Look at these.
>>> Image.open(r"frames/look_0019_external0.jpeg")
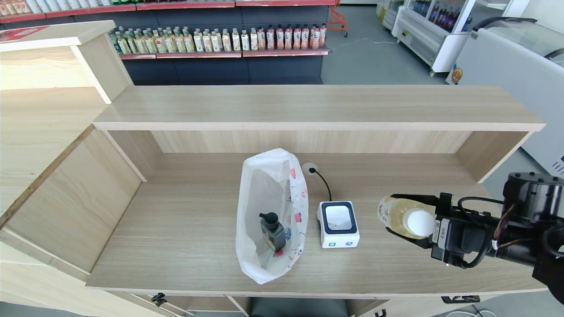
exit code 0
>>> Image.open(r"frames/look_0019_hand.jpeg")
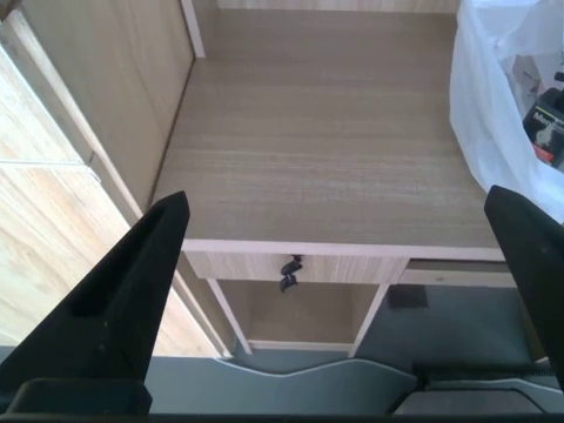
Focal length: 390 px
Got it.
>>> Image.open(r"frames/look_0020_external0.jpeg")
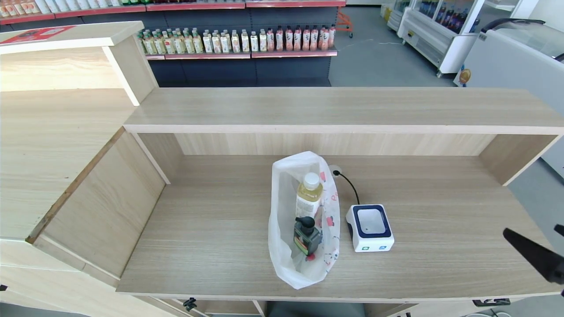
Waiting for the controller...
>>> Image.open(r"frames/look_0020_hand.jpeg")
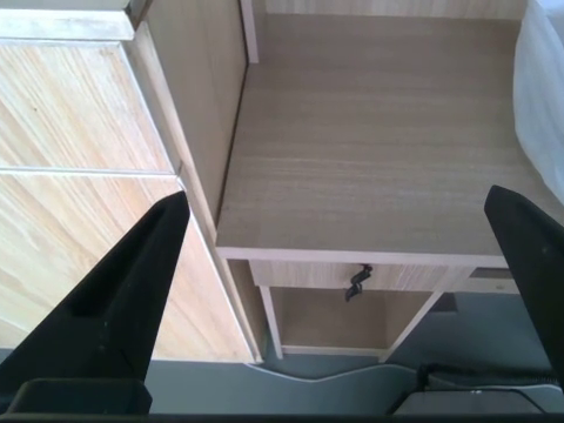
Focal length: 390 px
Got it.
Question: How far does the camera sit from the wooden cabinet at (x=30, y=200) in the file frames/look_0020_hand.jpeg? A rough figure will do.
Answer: The camera sees the wooden cabinet at (x=30, y=200) in the file frames/look_0020_hand.jpeg at a depth of 405 millimeters.

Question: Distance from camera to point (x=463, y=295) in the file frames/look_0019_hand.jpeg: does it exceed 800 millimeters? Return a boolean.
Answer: True

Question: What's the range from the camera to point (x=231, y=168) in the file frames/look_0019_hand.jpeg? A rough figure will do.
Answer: From where the picture was taken, point (x=231, y=168) in the file frames/look_0019_hand.jpeg is about 502 millimeters away.

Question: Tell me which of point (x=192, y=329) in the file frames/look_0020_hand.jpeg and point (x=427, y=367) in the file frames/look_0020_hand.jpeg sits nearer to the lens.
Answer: Of point (x=192, y=329) in the file frames/look_0020_hand.jpeg and point (x=427, y=367) in the file frames/look_0020_hand.jpeg, the camera is closer to point (x=192, y=329) in the file frames/look_0020_hand.jpeg.

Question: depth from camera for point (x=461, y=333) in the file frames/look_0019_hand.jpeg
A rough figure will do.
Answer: The distance from the camera to point (x=461, y=333) in the file frames/look_0019_hand.jpeg is 1083 millimeters.

